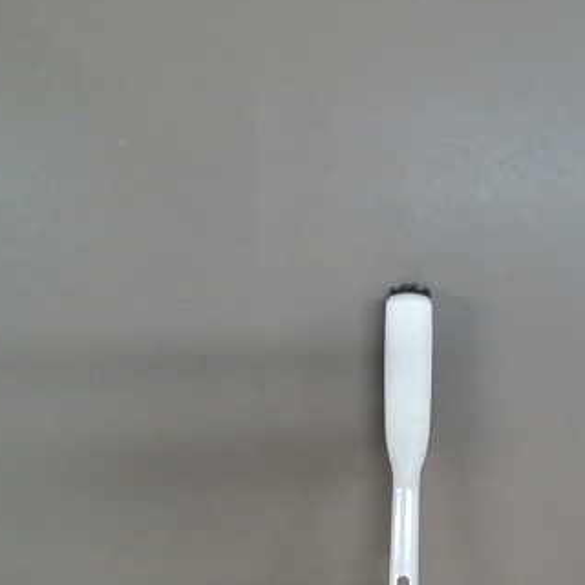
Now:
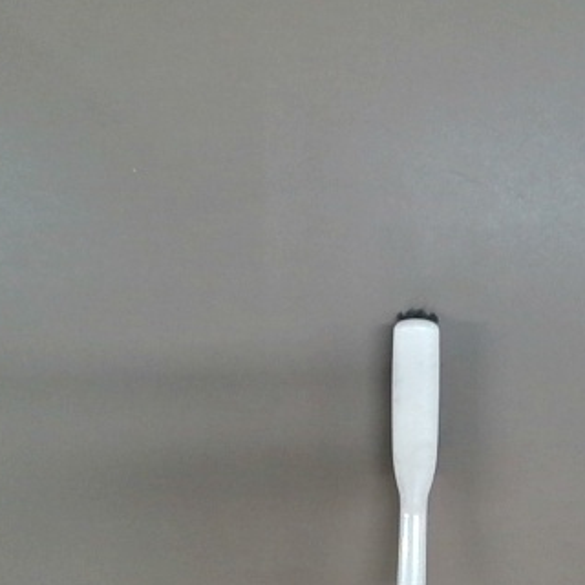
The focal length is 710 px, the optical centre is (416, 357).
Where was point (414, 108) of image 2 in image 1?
[406, 80]
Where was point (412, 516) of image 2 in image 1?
[405, 491]
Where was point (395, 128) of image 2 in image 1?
[388, 100]
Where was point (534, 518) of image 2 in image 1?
[527, 493]
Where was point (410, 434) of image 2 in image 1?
[403, 409]
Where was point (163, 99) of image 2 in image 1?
[151, 70]
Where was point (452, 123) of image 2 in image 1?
[445, 95]
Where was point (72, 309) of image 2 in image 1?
[61, 284]
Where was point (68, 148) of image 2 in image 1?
[55, 120]
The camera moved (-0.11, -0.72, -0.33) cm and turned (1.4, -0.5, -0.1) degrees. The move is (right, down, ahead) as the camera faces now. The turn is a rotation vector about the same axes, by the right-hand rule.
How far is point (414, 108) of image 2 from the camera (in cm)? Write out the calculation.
Same point in image 1: (406, 80)
Lens distortion: small
Corrected for the turn = (406, 80) rotated by (-1.4, 0.5, 0.1) degrees = (413, 100)
Disparity in y = 100 − 108 = -8 px, too small to triangulate
Depth ≈ 60.2 cm
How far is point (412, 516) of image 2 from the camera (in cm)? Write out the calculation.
Same point in image 1: (405, 491)
Lens distortion: small
Corrected for the turn = (405, 491) rotated by (-1.4, 0.5, 0.1) degrees = (411, 509)
Disparity in y = 509 − 516 = -7 px, too small to triangulate
Depth ≈ 61.8 cm
